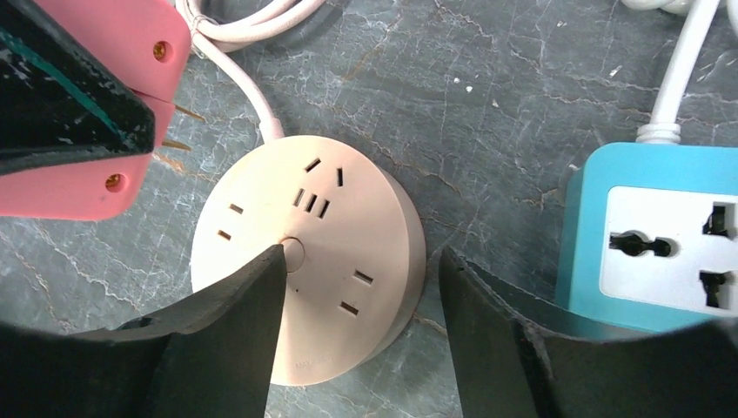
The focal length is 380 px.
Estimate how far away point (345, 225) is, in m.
0.143
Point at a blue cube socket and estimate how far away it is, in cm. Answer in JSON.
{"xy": [665, 167], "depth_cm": 11.1}
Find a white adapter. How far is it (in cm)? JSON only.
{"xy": [303, 196], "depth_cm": 15.1}
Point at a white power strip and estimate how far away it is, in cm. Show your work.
Pixel: (669, 256)
Edge pixels: (668, 305), (677, 192)
Apparent size = sqrt((677 - 668)^2 + (305 - 192)^2) = 113 px
Physical size ≈ 3.3 cm
Distance from the camera = focal length * physical size / apparent size = 380 * 3.3 / 113 = 11.1 cm
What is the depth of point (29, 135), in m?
0.080
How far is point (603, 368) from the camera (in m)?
0.050
